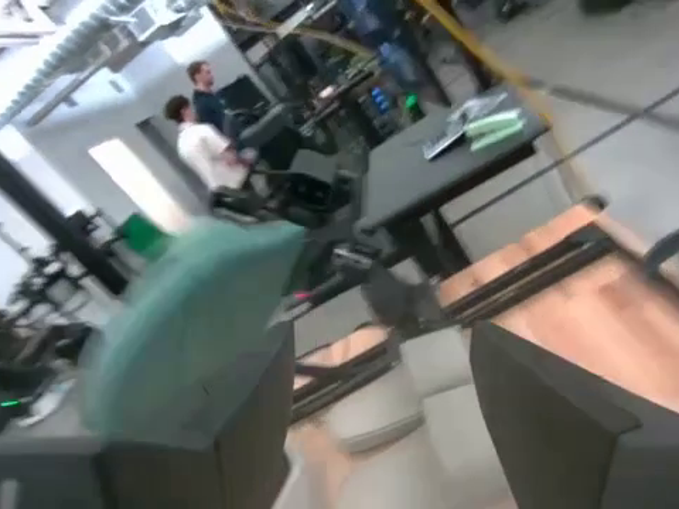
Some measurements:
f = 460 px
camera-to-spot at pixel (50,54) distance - 448 cm
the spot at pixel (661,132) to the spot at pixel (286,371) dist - 312 cm
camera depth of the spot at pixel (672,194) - 210 cm
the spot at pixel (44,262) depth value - 537 cm
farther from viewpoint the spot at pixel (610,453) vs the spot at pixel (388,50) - the spot at pixel (388,50)
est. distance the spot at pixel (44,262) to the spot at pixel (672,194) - 597 cm
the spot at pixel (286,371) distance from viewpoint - 9 cm
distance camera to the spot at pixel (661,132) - 253 cm
